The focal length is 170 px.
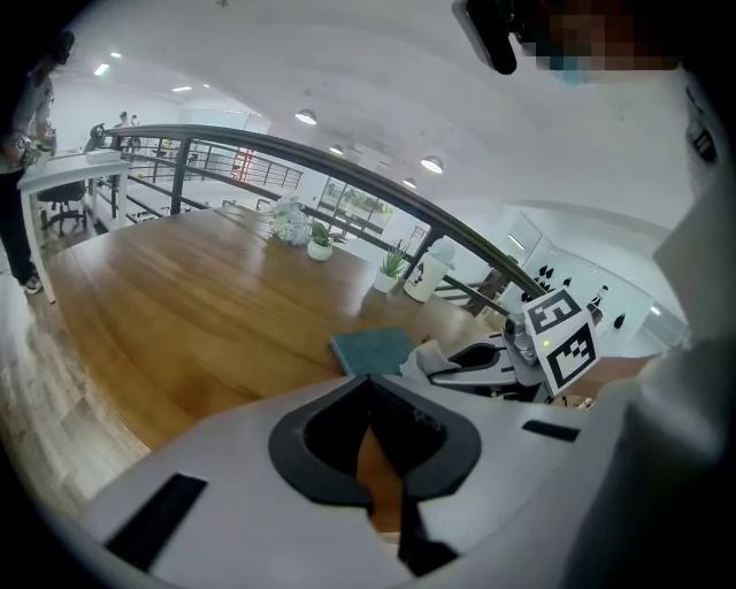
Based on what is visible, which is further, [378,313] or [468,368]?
[378,313]

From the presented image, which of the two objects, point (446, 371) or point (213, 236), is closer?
point (446, 371)

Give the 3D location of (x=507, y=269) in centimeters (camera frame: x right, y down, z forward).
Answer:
(66.1, -10.6, 68.7)

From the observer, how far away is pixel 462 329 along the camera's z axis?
18.49 inches

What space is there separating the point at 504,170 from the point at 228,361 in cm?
411.1

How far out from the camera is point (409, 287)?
491 mm

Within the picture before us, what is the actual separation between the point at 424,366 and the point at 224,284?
0.999 feet

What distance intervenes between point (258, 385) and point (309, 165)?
722 millimetres

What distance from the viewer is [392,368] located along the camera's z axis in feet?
0.714

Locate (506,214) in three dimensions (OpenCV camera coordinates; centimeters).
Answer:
(255.8, -143.0, 254.4)

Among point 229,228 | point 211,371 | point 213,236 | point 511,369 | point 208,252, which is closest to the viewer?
point 211,371

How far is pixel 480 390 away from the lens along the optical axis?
0.535ft

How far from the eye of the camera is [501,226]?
2.621 m

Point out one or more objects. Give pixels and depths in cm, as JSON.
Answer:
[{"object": "notebook", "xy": [372, 350], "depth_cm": 23.2}, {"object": "cloth", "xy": [428, 359], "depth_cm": 19.5}]

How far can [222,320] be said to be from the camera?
0.578ft

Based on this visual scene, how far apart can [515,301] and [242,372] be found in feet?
15.736

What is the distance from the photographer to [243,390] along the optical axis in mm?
130

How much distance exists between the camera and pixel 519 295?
3.289 m
